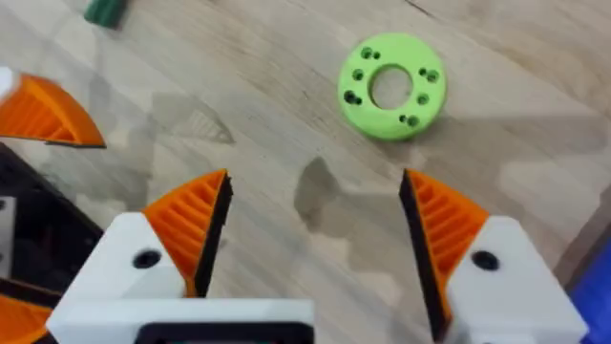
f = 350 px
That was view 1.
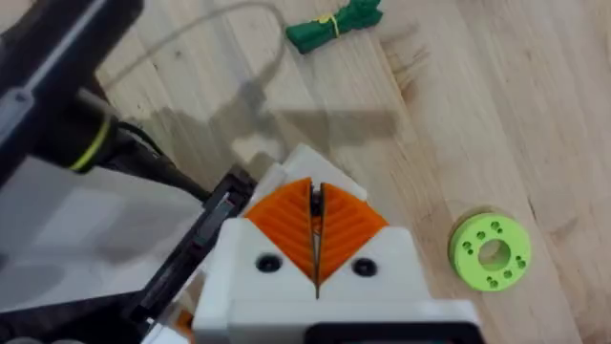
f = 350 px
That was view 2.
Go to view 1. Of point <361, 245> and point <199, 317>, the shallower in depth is point <199, 317>.
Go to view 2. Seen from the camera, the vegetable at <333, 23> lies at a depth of 35 centimetres.
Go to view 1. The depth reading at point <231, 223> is 36 centimetres.
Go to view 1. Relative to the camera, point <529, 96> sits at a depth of 29 centimetres.
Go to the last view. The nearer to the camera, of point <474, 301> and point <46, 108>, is point <46, 108>.
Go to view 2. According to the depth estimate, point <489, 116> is 39 centimetres from the camera.
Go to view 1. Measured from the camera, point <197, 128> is 37 centimetres away.
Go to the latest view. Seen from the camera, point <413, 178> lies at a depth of 40 centimetres.
